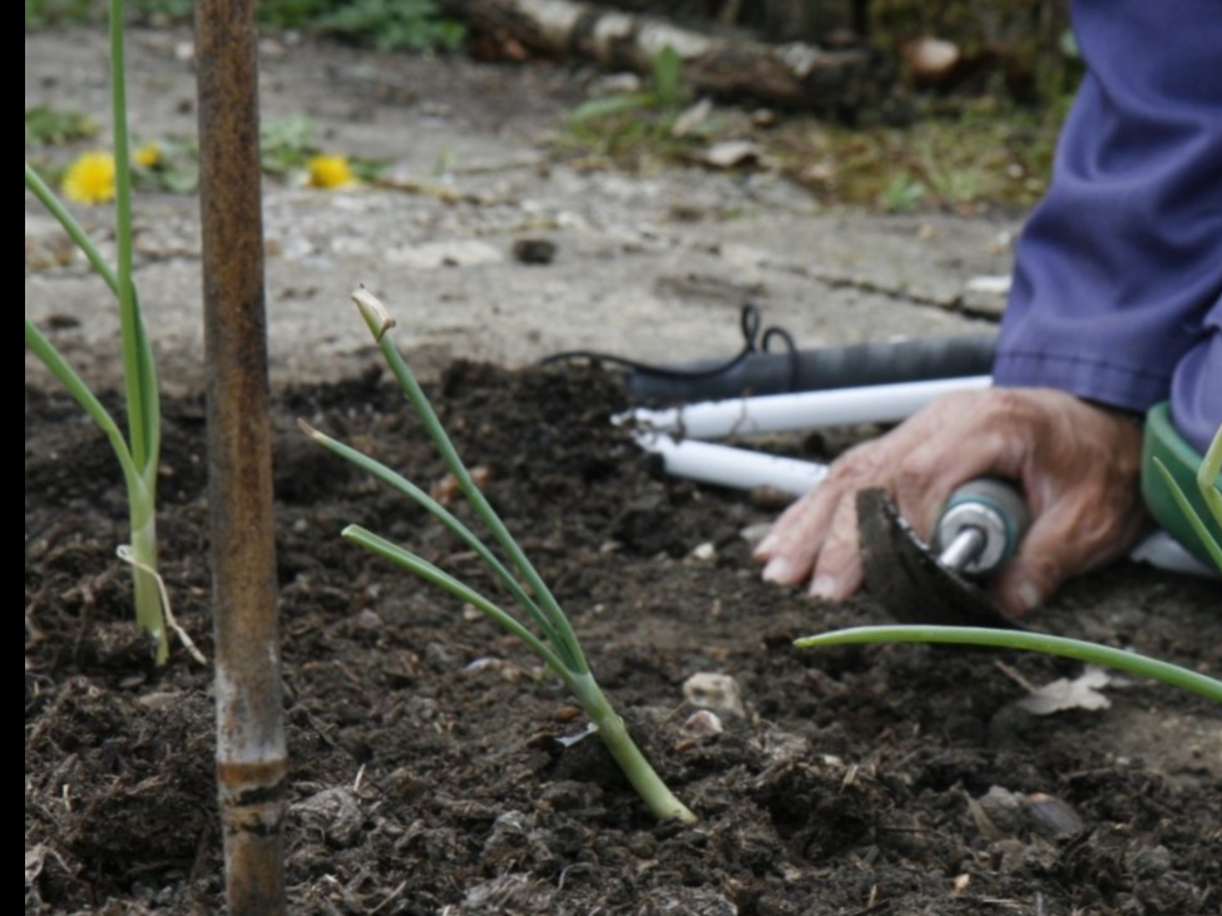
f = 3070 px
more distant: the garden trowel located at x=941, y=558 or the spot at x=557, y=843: The garden trowel located at x=941, y=558
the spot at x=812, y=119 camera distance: 3.1 metres
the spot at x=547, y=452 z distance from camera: 1.9 metres
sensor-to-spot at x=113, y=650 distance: 1.4 metres
